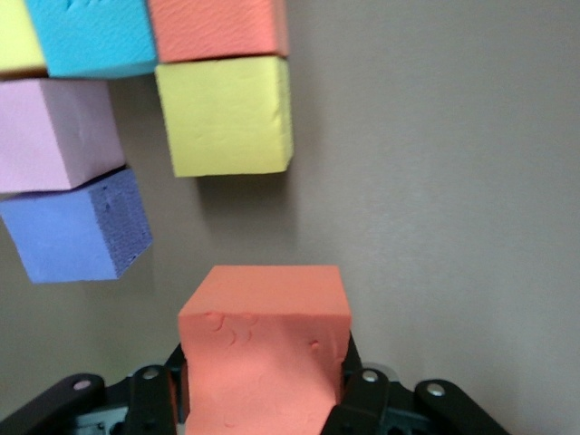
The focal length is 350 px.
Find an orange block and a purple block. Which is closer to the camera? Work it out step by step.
Orange block: pixel (265, 350), depth ≈ 12.2 cm
Purple block: pixel (78, 227), depth ≈ 21.7 cm
Compare the depths: 12.2 < 21.7
Closer to the camera: orange block
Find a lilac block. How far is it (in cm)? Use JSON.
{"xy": [54, 132], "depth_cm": 19.1}
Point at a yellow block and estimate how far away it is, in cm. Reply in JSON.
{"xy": [227, 116], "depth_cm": 18.5}
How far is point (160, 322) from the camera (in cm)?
30.9
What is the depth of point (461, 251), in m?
0.264
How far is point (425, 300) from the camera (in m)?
0.281
